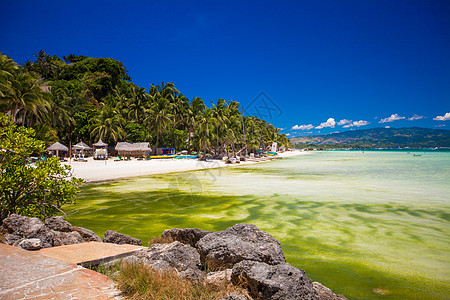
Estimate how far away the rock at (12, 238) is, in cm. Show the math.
Edges: (1, 236), (21, 239)
Actual size ~ 39.1 cm
Size in pixels = sqrt((21 - 1)**2 + (239 - 236)**2) = 20 px
Focal length ~ 270 px
Distance from the camera = focal length * actual size / size in pixels = 270 * 39.1 / 20 = 527.9 cm
